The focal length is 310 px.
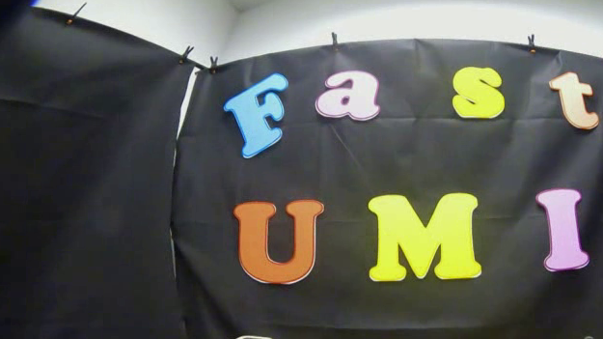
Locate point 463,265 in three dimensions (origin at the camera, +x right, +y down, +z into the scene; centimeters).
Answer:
(46.4, 31.0, 76.0)

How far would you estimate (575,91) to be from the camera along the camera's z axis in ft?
2.605

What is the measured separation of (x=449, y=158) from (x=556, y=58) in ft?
2.436

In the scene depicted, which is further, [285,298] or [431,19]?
[431,19]

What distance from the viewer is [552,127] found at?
0.797 m

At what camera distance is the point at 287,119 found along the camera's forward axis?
1.115 metres

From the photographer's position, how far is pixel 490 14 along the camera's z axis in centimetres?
108.6

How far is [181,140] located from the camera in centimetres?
123.6

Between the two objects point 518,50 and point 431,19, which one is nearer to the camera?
point 518,50

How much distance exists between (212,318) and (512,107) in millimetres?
1348

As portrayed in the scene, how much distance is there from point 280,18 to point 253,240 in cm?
120.2

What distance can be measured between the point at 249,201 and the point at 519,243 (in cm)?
89.1

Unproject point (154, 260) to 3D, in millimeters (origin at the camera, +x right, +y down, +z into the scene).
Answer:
(-527, 298, 937)

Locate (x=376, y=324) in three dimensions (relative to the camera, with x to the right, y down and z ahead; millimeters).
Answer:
(197, 510, 770)

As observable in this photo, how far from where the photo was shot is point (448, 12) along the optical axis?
114.1 cm

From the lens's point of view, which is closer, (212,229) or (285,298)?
(285,298)

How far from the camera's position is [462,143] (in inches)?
35.11

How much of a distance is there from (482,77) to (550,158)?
42.7 cm

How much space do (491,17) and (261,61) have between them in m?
1.029

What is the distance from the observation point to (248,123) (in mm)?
1165

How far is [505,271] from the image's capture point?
700 mm
